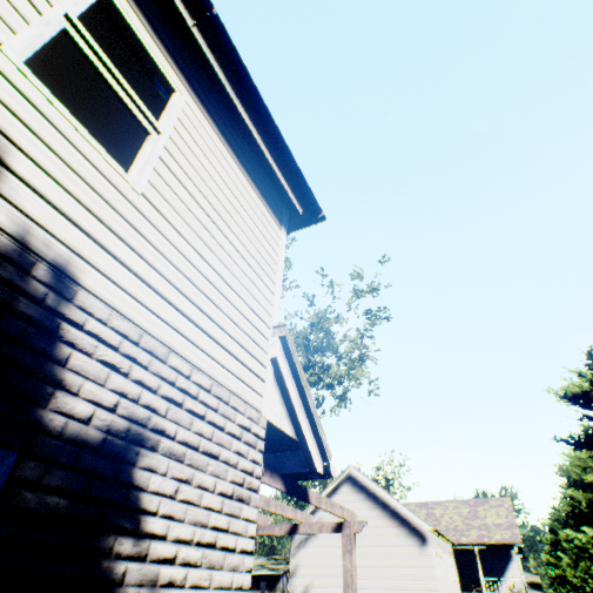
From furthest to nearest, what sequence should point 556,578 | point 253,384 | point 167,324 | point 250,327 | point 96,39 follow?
point 556,578, point 96,39, point 250,327, point 253,384, point 167,324

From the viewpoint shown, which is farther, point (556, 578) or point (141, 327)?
point (556, 578)

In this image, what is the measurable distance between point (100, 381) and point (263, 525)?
5.25 meters

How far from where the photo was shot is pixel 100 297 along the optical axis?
7.73 ft

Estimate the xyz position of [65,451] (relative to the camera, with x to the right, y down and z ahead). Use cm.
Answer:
(-118, 79, 190)

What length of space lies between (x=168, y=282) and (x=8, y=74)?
4.82 ft

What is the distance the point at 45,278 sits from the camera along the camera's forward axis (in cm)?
208

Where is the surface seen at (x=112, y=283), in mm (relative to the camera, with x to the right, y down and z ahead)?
(-1185, -76, 2467)

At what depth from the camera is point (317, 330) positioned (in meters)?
25.1

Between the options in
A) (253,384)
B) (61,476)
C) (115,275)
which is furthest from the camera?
(253,384)

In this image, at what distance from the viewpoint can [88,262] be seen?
2.35 meters

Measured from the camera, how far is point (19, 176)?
2120mm

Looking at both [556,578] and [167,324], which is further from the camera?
[556,578]

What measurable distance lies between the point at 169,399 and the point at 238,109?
3.60m

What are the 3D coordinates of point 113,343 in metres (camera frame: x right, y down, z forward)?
(-1.13, 0.30, 2.34)

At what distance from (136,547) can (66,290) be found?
152 centimetres

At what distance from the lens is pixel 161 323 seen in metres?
2.76

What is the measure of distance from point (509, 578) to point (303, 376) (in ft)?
116

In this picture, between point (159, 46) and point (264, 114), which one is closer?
point (159, 46)

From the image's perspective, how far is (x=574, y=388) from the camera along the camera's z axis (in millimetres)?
14210

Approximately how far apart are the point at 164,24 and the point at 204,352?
3311 mm

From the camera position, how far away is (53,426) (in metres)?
1.89

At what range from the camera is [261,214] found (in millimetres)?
4878
